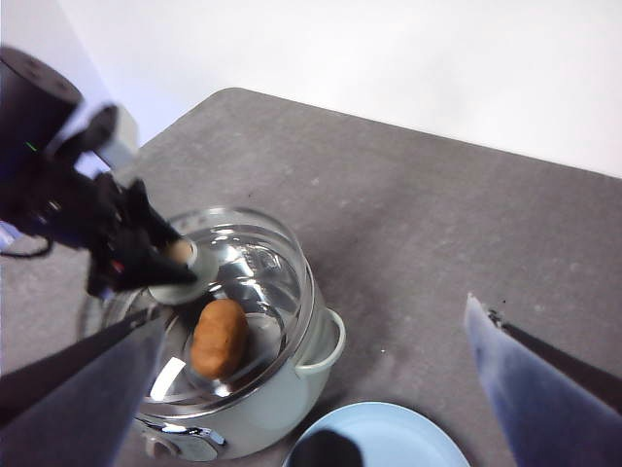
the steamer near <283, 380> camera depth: 0.42 meters
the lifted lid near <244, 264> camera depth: 0.54 meters
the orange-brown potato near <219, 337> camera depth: 0.48 meters
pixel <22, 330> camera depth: 0.67 meters
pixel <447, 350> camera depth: 0.53 meters
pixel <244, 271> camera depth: 0.55 meters
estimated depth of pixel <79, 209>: 0.34 meters
